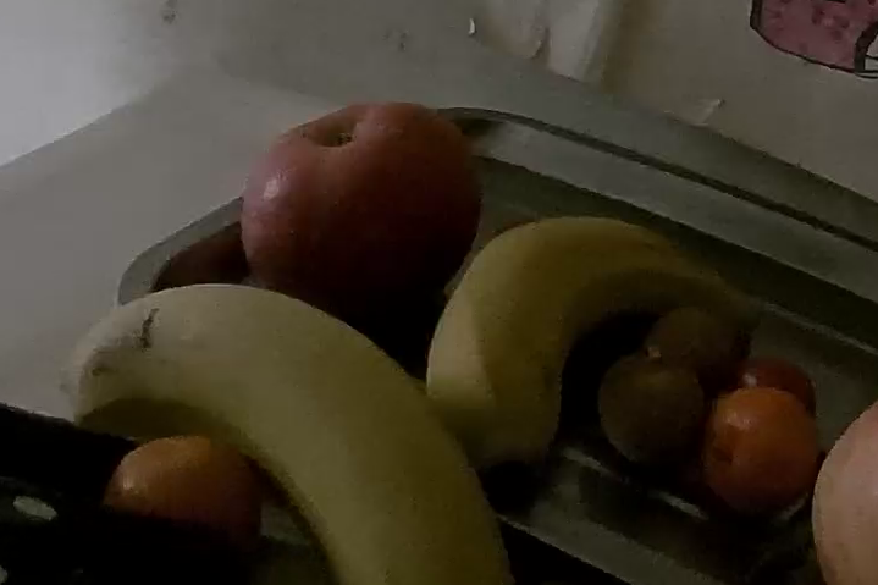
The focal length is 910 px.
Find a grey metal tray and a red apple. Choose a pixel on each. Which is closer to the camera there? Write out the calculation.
Grey metal tray: pixel (855, 313), depth ≈ 29.9 cm
Red apple: pixel (360, 208), depth ≈ 23.7 cm
Depths: 23.7 < 29.9
Answer: red apple
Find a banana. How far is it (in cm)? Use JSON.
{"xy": [252, 368], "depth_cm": 17.8}
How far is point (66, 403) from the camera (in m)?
0.229
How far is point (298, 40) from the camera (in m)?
0.411
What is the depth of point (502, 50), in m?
0.330
